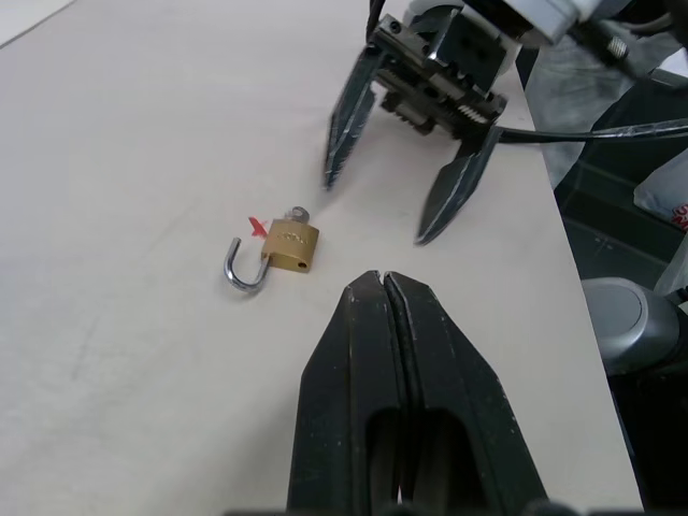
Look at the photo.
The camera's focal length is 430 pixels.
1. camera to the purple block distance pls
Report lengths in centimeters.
No purple block in view, so I can't say.
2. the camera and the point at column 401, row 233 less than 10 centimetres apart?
No.
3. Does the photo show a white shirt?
No.
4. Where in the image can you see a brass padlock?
column 291, row 245
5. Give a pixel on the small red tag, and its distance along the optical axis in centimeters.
column 256, row 226, 21.2 centimetres
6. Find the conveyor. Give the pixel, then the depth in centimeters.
I can't find the conveyor in this picture.
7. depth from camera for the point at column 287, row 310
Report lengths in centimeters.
Estimated at 18.5 centimetres.
